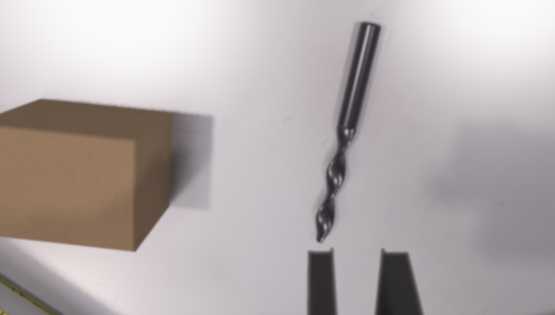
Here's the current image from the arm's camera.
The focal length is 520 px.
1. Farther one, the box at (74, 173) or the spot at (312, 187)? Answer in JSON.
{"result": "spot at (312, 187)"}
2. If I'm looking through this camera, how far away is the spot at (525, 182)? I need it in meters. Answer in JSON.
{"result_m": 0.248}
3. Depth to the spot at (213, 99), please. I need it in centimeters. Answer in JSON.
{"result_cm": 25.0}
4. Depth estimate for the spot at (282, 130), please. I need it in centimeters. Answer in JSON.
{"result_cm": 25.2}
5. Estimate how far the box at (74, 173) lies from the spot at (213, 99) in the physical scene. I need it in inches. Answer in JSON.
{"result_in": 2.8}
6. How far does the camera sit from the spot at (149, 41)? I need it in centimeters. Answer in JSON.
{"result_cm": 24.4}
